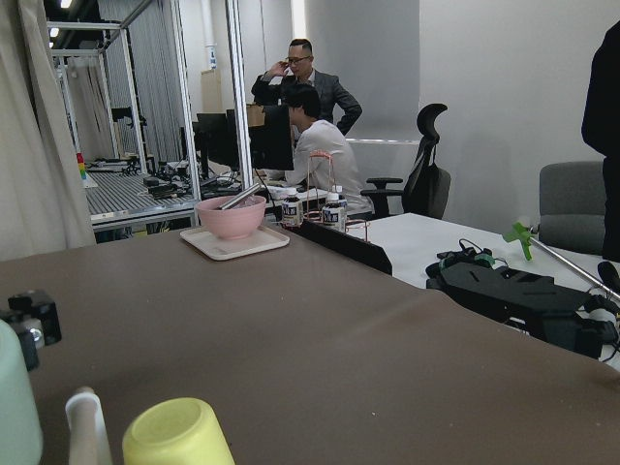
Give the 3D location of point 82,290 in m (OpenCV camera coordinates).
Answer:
(-0.484, 0.125, 0.949)

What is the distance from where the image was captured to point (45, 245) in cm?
166.9

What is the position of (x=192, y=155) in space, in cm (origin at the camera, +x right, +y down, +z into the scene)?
(-51.8, -32.9, 195.1)

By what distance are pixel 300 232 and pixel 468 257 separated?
1.542 feet

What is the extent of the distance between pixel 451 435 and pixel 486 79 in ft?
8.941

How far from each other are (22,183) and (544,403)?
1731 mm

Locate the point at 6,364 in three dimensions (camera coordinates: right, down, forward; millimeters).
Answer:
(-140, 62, 205)

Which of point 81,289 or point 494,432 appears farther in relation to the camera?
point 81,289

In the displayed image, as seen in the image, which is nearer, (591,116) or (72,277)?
(72,277)

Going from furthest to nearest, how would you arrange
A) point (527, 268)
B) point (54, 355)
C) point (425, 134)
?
point (425, 134) → point (527, 268) → point (54, 355)

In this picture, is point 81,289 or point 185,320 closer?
point 185,320

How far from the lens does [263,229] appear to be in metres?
1.300

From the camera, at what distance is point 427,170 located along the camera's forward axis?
2507 millimetres

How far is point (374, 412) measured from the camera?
0.523 m

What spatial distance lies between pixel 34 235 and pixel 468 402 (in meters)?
1.658

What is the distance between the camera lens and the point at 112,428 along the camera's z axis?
52.2 centimetres

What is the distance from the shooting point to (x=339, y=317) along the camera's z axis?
2.495 ft

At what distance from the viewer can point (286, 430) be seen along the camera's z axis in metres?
0.501

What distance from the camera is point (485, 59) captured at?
9.012 ft

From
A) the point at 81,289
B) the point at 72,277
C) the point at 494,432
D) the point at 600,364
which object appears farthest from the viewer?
the point at 72,277

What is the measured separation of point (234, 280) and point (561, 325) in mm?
609

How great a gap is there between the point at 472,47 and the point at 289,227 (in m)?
2.160

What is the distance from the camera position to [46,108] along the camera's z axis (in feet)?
5.150
